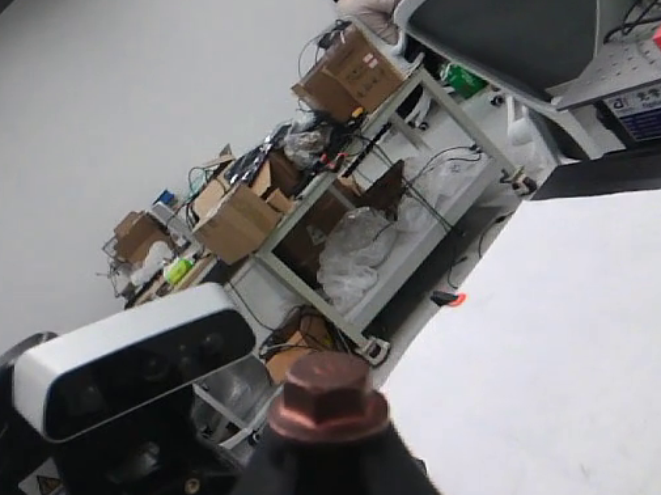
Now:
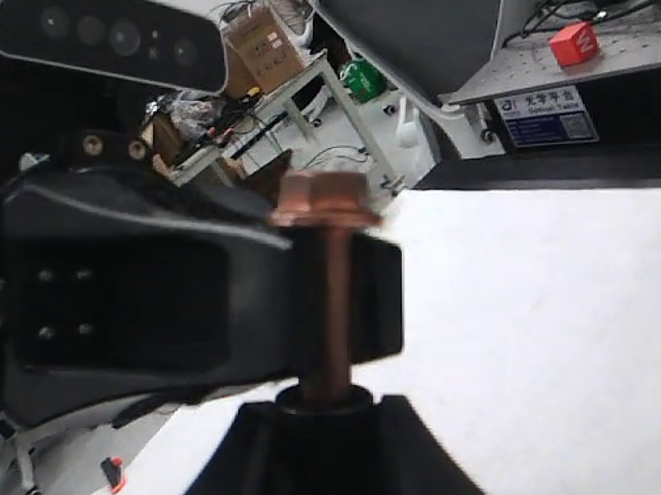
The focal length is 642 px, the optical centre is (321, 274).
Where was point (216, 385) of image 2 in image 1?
moved
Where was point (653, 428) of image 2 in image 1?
out of view
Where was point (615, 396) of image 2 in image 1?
out of view
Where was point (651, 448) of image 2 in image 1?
out of view
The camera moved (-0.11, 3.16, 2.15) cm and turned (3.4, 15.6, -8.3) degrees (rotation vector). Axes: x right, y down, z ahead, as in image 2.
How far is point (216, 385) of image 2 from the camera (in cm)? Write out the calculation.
Match in image 1: it moved, so can't triangulate
Depth: about 12.8 cm
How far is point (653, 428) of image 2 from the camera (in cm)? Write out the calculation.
Match in image 1: out of view, so can't triangulate
Depth: about 36.1 cm
